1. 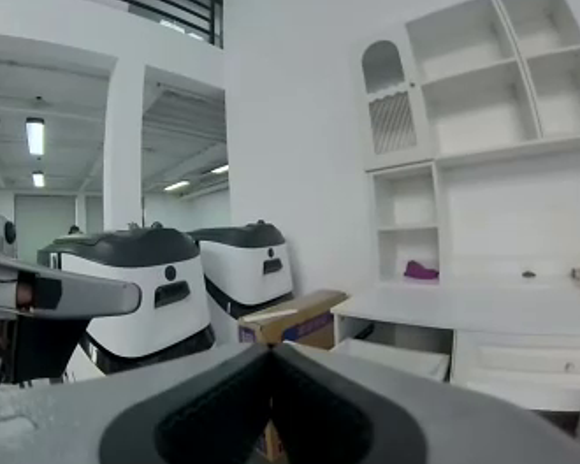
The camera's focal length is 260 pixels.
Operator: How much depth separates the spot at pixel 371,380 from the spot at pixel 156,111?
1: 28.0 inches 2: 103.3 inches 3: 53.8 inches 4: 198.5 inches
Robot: 2
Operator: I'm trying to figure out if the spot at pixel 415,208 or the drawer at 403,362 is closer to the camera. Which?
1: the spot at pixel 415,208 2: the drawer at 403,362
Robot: 2
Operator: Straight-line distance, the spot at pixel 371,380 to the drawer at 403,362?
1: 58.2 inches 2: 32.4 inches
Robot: 2
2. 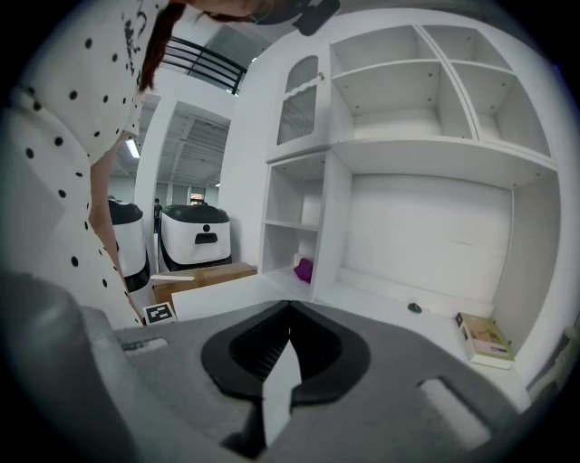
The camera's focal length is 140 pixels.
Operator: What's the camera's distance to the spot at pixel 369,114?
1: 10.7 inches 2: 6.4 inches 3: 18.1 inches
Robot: 3
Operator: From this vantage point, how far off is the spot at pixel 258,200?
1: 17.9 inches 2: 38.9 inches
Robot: 2
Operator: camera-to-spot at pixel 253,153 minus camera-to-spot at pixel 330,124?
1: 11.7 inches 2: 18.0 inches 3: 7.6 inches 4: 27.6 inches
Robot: 4
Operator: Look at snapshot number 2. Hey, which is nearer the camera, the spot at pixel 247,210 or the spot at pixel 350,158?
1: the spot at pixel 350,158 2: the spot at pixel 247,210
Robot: 1
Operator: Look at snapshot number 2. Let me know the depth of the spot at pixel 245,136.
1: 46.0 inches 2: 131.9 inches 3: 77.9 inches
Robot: 1
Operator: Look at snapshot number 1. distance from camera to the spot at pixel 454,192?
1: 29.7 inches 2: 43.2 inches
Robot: 2
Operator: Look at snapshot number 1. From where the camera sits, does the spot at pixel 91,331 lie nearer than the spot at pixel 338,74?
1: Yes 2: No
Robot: 1
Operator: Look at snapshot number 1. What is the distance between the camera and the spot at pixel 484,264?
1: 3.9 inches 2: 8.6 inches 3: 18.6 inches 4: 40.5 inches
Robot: 4
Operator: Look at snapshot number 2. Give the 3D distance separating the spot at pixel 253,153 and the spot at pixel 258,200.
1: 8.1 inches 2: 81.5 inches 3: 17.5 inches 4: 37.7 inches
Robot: 3
